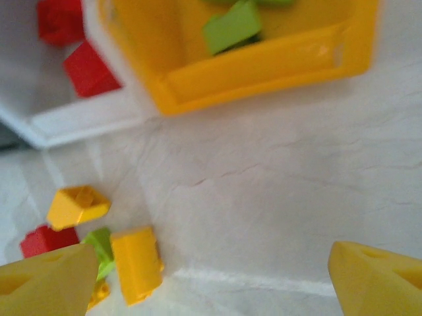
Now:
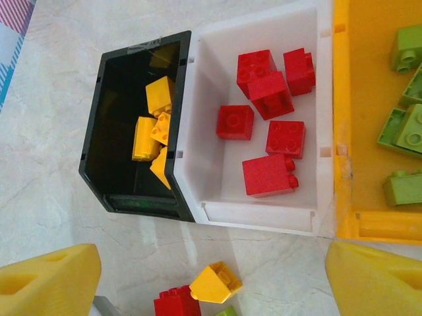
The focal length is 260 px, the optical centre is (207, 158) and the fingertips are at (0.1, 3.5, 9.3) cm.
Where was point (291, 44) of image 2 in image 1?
out of view
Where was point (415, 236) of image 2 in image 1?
[237, 82]
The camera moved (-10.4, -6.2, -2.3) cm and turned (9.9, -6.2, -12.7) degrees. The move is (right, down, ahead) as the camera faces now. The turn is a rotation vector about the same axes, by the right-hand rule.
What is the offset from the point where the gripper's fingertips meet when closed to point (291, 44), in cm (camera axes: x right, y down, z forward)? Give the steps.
In image 1: out of view, so can't triangulate
Depth ≈ 23.5 cm
Right of the camera ≈ 7.7 cm
Down from the camera ≈ -10.5 cm
From the fingertips = (right, down, depth) − fingertips = (7.7, -10.5, 23.5) − (0.1, 3.5, 9.3) = (7.6, -14.0, 14.2) cm
Between the fingers? no
